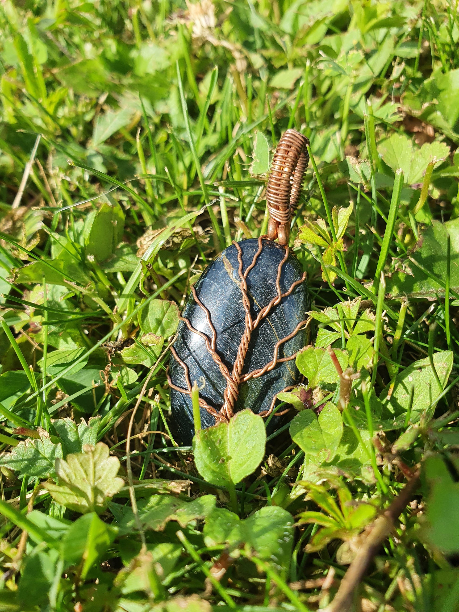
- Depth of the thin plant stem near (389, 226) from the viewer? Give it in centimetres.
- The thin plant stem near (389, 226) has a depth from the camera of 11.3 centimeters.
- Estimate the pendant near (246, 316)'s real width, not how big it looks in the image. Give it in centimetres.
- To fit around the pendant near (246, 316), the fingers should spread 2.2 centimeters.
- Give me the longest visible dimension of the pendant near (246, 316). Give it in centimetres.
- The longest visible dimension of the pendant near (246, 316) is 5.7 centimeters.
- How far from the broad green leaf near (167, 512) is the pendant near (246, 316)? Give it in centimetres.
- As the crow flies, the pendant near (246, 316) to the broad green leaf near (167, 512) is 3.5 centimeters.
